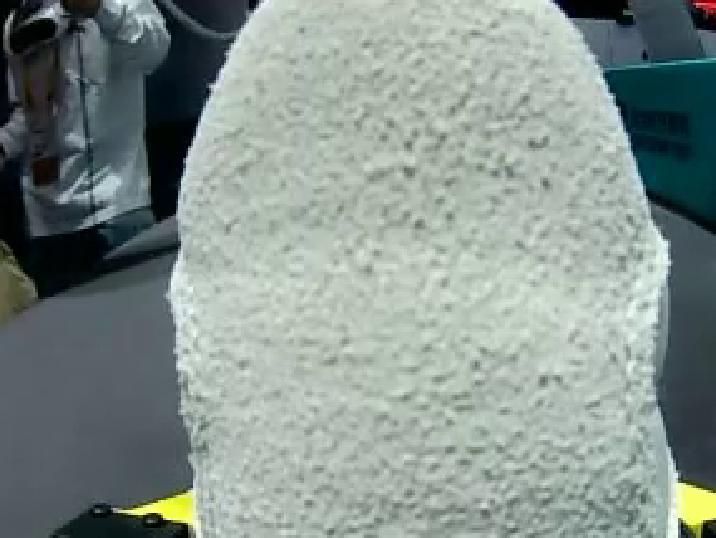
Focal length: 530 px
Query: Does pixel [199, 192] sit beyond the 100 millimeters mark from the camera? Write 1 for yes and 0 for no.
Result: 0
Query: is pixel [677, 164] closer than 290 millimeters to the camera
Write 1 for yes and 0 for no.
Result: 0
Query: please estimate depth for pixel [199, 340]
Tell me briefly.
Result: Roughly 69 millimeters.
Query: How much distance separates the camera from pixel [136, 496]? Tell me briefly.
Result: It's roughly 169 millimeters from the lens.
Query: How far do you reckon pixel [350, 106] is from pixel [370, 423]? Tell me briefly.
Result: Close to 38 millimeters.
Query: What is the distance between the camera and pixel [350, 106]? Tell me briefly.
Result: The camera is 65 millimeters from pixel [350, 106].
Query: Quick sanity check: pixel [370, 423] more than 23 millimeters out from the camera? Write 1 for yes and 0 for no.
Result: 1
